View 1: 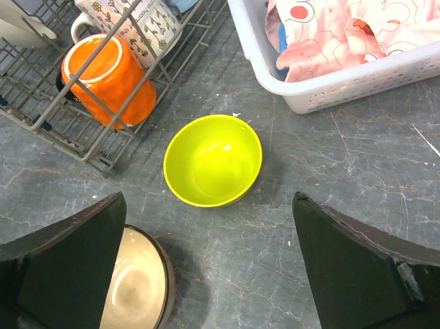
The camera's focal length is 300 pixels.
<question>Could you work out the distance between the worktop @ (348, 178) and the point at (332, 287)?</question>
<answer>25.7 cm</answer>
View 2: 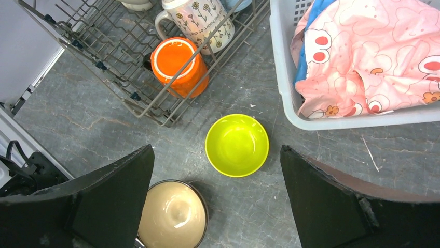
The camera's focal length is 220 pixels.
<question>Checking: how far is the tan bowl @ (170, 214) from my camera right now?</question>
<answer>43.4 cm</answer>
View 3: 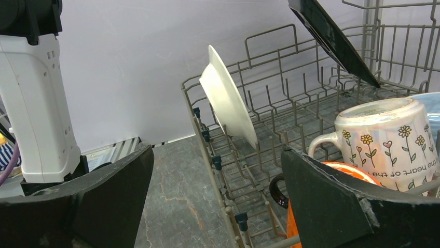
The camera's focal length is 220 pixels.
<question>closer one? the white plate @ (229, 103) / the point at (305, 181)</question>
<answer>the point at (305, 181)</answer>
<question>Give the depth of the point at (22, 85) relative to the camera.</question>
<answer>26.4 cm</answer>
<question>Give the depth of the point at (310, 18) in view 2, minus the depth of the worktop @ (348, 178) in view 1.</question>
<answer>7.3 cm</answer>
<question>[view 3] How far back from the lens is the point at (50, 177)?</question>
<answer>31.4 cm</answer>
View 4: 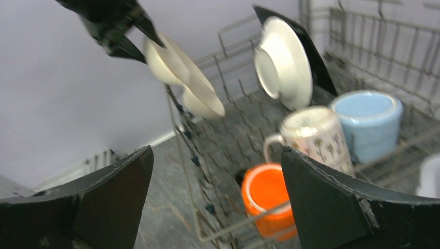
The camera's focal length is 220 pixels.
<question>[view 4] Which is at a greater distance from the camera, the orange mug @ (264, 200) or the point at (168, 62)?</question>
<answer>the point at (168, 62)</answer>
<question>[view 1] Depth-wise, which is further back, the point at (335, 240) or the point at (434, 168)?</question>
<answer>the point at (434, 168)</answer>
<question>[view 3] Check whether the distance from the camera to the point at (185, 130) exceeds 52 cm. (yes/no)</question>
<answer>yes</answer>
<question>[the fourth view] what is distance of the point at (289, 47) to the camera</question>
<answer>41.7 cm</answer>
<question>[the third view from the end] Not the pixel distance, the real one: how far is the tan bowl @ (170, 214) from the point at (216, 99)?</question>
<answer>24.9 cm</answer>
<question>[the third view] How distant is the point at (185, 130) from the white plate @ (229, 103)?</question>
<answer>37.1 cm</answer>
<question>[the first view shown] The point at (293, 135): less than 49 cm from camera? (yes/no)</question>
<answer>yes</answer>
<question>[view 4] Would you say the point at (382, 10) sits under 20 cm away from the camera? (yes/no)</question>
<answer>no</answer>
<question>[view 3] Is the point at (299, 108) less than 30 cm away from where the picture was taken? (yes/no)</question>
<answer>no</answer>
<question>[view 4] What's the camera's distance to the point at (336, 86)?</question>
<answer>57.1 cm</answer>
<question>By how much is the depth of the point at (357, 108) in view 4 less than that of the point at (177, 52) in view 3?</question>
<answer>21.9 cm</answer>
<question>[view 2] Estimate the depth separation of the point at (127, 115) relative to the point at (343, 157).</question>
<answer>10.2 cm</answer>
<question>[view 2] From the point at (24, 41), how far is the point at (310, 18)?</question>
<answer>68.8 cm</answer>
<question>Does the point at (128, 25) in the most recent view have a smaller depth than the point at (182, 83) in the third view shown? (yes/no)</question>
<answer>yes</answer>
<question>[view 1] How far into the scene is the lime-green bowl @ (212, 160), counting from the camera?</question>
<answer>37.8 cm</answer>
